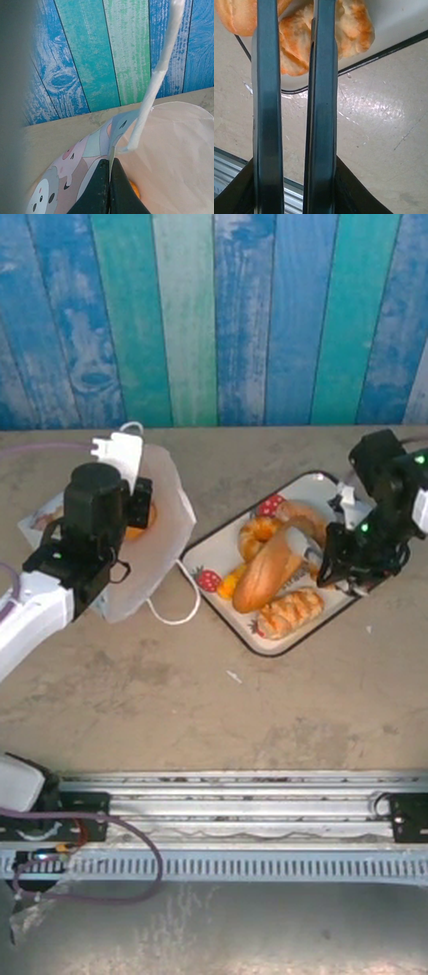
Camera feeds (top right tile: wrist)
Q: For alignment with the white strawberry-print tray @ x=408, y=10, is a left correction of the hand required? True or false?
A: false
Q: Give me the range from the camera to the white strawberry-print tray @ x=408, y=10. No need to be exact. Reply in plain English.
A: The depth is 18 centimetres.
